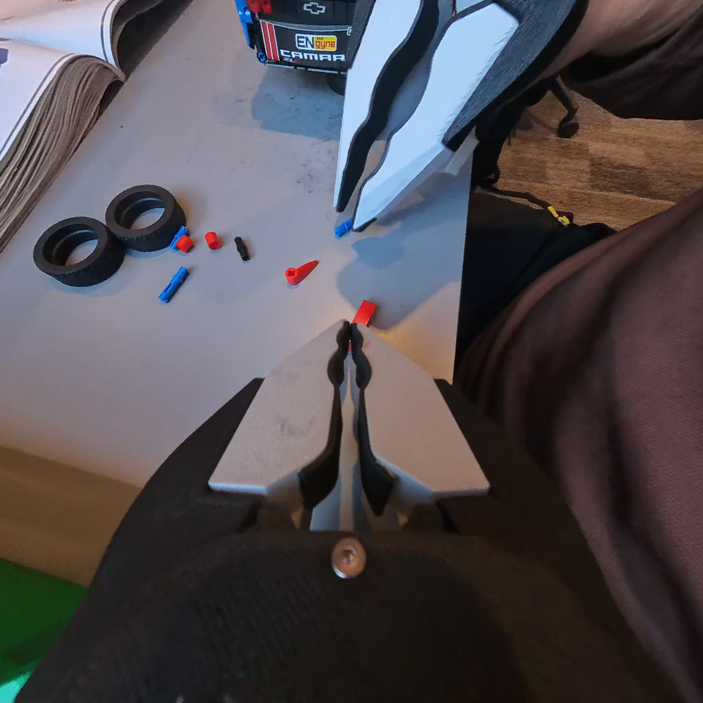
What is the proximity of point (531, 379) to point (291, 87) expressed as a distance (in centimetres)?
28.8

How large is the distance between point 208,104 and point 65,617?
0.318 metres

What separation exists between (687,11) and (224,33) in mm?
324

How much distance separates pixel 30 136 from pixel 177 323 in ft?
0.540

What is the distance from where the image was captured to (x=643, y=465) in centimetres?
11.8

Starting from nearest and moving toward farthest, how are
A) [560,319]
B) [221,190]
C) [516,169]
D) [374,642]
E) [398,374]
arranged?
[374,642] → [398,374] → [560,319] → [221,190] → [516,169]

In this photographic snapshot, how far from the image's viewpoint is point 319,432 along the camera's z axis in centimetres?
7.7

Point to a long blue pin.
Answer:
[173, 283]

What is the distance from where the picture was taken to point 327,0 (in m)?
0.171

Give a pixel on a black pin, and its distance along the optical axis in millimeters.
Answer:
[241, 248], 183 millimeters

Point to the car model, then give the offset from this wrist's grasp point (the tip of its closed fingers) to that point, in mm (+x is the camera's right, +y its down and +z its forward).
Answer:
(304, 38), offset (-30, -188, 39)

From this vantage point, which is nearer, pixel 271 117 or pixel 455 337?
pixel 455 337

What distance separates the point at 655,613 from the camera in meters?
0.114

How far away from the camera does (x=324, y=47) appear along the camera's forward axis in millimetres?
193

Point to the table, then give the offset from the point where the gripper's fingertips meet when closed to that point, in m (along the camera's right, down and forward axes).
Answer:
(190, 361), offset (-0.090, 0.021, 0.012)

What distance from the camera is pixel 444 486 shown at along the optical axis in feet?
0.213

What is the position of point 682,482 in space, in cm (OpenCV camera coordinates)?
(12.1, 4.8, 10.8)

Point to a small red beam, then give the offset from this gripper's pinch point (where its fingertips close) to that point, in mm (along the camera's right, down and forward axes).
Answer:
[364, 312], offset (7, -7, 14)

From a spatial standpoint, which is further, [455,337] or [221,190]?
[221,190]

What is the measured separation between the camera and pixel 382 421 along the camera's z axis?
0.264 ft

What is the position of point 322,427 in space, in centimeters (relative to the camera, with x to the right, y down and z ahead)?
(-0.8, 2.0, 7.9)

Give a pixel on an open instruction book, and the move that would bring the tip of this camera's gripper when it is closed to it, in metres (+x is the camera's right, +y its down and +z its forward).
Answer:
(45, 95), offset (-0.202, -0.155, 0.043)

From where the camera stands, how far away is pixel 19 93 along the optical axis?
195mm
